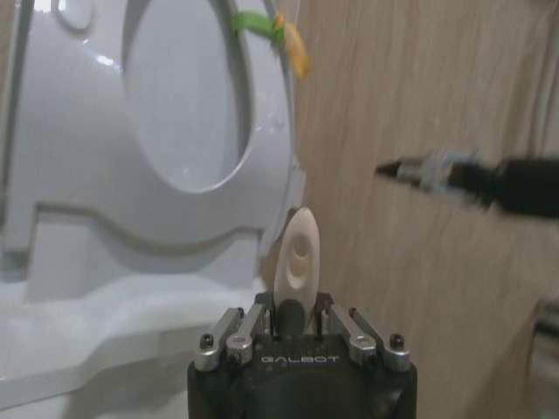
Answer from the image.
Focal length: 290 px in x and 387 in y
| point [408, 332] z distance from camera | 65.2 cm |
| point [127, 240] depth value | 38.7 cm |
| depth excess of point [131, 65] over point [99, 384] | 6.7 cm |
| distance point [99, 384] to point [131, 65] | 31.7 cm |
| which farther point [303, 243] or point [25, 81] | point [25, 81] |
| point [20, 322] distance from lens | 30.7 cm |
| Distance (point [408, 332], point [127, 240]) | 59.4 cm |
